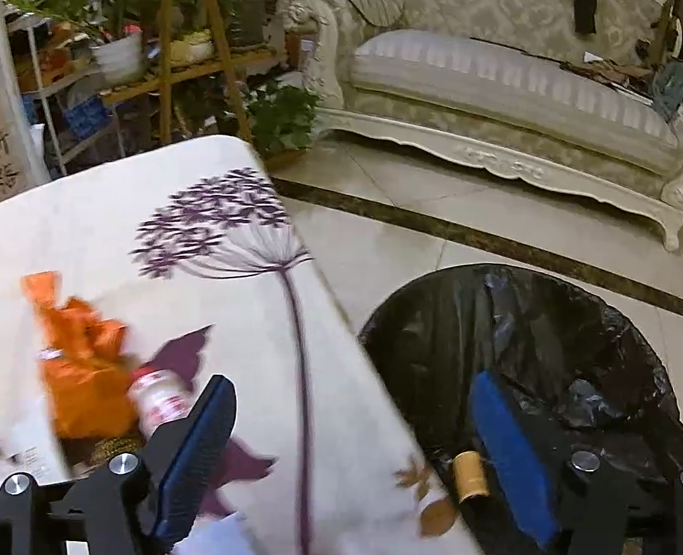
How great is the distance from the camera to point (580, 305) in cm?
33.6

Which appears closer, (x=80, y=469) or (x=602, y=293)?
(x=80, y=469)

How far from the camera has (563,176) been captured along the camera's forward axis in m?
1.299

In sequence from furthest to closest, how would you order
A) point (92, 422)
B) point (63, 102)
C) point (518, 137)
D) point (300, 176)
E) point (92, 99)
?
point (300, 176), point (518, 137), point (92, 99), point (63, 102), point (92, 422)

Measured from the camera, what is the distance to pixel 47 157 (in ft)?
3.188

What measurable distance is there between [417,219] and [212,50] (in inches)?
33.16

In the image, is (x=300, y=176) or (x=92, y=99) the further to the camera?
(x=300, y=176)

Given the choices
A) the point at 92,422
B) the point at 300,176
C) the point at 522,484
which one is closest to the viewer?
the point at 522,484

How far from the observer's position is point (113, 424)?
133 mm

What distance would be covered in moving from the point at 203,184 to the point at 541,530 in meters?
0.301

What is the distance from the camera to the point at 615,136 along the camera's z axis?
1.089 metres

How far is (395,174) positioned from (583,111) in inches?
29.07

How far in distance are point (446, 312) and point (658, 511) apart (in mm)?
297

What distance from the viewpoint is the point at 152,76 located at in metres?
0.946

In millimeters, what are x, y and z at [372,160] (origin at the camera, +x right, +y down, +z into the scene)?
(123, -466, 1561)

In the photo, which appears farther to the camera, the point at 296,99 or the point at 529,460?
the point at 296,99

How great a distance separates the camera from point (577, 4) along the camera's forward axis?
50.02 inches

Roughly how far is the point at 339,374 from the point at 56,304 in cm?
13.5

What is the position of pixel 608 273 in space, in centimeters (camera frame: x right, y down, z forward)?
(89.3, -1.3, 114.9)

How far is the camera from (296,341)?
196 mm

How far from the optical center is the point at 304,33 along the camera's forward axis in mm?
1338

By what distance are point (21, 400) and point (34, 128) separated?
3.220ft

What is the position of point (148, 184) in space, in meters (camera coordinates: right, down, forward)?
(-0.159, -0.076, 0.301)
